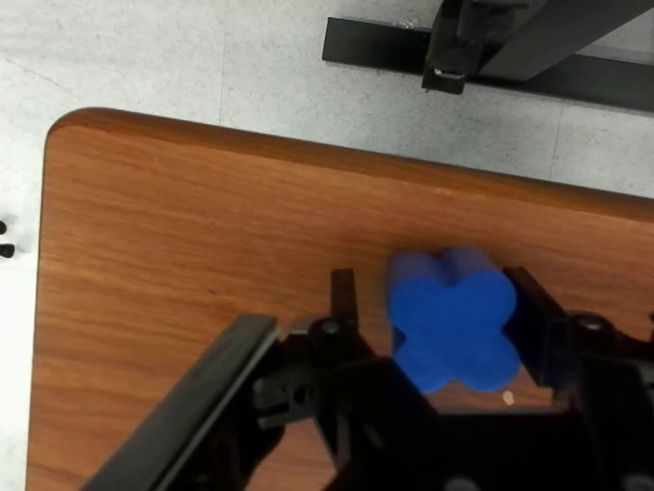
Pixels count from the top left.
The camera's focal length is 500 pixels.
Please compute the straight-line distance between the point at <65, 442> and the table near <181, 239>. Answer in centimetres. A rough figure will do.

10 cm

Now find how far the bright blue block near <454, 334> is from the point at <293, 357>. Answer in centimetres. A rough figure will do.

5 cm

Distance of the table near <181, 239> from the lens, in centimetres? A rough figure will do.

19 cm

